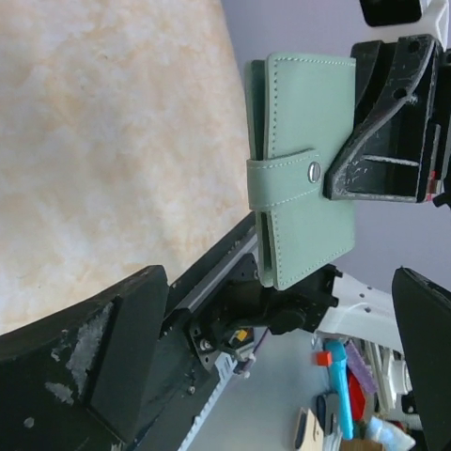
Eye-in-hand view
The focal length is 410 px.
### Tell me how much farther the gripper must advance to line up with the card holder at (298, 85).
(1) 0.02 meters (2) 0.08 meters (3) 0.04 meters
(2) 0.08 meters

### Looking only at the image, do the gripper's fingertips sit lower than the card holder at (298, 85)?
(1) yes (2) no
(1) yes

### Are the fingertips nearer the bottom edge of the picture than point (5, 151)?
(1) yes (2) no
(1) yes

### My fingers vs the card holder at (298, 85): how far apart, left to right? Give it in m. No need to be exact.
Right: 0.01 meters

